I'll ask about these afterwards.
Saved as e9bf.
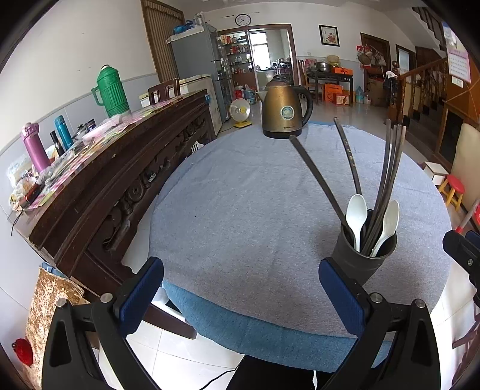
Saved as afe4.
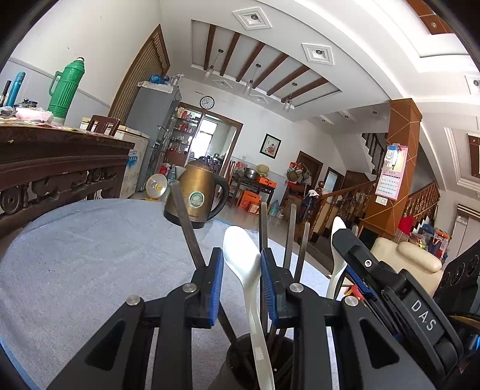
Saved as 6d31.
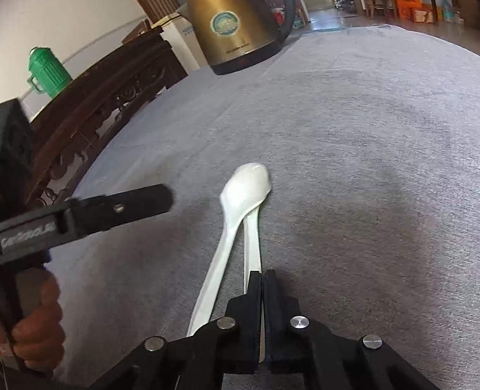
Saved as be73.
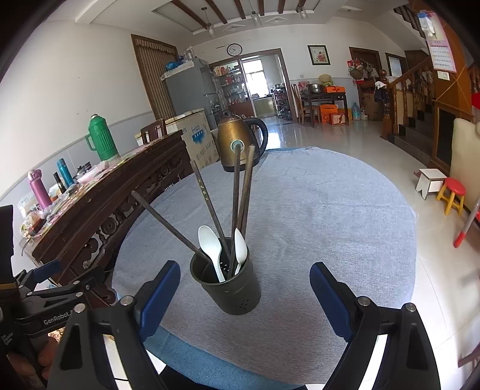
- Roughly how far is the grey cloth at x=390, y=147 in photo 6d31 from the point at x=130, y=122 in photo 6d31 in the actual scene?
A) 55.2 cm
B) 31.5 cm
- A) 55.2 cm
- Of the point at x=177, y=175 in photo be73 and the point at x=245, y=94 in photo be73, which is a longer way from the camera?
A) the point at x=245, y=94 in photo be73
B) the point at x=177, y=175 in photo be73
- A) the point at x=245, y=94 in photo be73
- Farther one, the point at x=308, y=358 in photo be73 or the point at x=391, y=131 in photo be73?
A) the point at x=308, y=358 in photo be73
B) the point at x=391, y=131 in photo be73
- B) the point at x=391, y=131 in photo be73
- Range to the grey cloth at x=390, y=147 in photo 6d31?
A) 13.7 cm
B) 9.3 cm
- A) 13.7 cm
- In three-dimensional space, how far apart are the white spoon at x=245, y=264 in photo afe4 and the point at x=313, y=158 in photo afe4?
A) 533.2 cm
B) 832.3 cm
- A) 533.2 cm
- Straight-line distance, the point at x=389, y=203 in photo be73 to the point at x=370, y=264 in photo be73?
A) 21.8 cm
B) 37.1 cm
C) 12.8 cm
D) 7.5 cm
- A) 21.8 cm
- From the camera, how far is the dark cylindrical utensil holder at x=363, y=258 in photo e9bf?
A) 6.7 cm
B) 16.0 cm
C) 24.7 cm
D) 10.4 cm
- B) 16.0 cm
